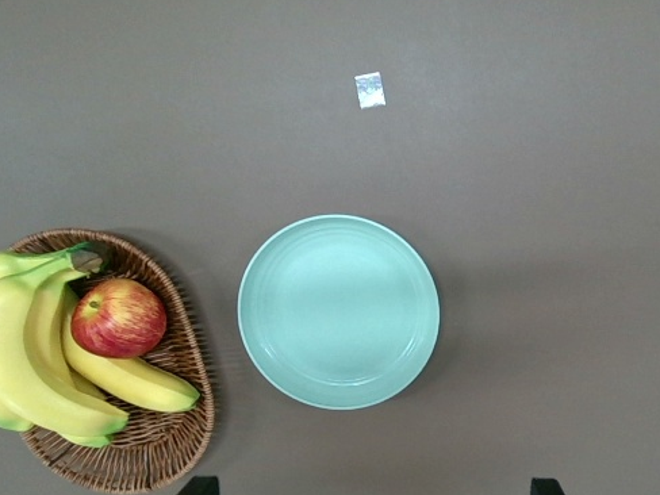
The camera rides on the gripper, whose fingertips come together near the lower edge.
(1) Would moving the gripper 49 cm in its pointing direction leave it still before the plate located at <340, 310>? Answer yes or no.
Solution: no
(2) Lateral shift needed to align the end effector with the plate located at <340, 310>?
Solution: Just about 61 mm left.
